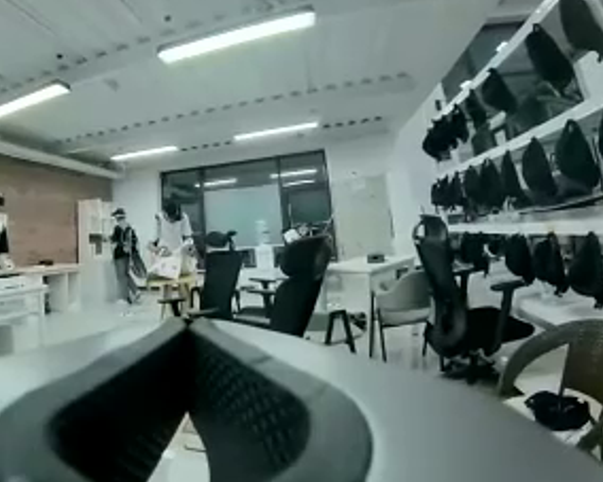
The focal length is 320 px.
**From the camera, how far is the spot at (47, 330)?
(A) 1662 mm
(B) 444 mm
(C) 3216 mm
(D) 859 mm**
(C)

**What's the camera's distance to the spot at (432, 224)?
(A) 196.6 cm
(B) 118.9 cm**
(A)

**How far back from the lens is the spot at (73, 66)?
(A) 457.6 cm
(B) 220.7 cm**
(B)

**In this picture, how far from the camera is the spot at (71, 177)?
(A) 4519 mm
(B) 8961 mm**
(A)

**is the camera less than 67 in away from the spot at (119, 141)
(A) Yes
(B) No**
(B)

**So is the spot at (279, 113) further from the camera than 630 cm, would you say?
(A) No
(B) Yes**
(A)

